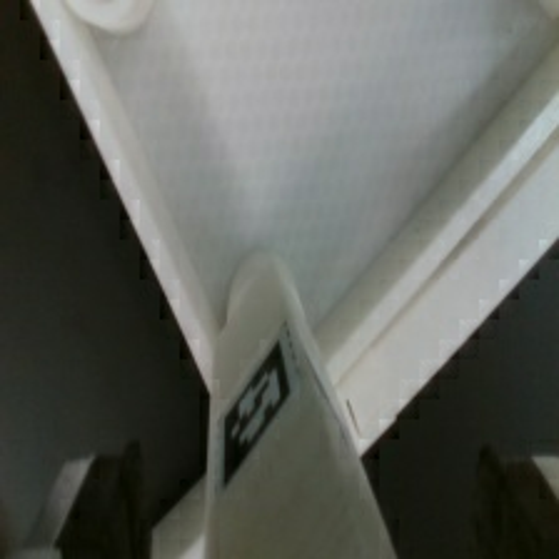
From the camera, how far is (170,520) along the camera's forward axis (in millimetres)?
189

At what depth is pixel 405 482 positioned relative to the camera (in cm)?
20.7

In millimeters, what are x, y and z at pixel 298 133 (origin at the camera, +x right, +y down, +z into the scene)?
(7, -35, 175)

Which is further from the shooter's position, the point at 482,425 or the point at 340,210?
the point at 482,425

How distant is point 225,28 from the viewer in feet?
0.541

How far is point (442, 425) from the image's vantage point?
205mm

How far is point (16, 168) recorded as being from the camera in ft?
0.541

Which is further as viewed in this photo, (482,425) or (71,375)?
(482,425)

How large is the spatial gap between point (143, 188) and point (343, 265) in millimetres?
90

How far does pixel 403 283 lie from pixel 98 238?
0.131 m

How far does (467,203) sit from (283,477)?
0.386 ft

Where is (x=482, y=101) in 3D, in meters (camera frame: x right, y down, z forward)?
(0.092, -0.045, 0.182)

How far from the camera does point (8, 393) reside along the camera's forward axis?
0.178 metres

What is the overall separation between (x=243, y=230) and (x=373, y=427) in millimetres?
75

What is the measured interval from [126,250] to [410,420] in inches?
5.74

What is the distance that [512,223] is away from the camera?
16.5 centimetres

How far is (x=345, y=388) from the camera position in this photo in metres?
0.168

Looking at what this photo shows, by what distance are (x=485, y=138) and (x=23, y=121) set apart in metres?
0.200

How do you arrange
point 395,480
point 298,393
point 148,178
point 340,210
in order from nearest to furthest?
point 298,393, point 148,178, point 340,210, point 395,480

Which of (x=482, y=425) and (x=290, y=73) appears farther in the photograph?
(x=482, y=425)

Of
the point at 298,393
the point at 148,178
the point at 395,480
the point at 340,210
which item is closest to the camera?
the point at 298,393

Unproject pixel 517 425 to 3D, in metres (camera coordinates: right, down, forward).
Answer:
(0.124, 0.045, 0.210)

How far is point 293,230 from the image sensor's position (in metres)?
0.181
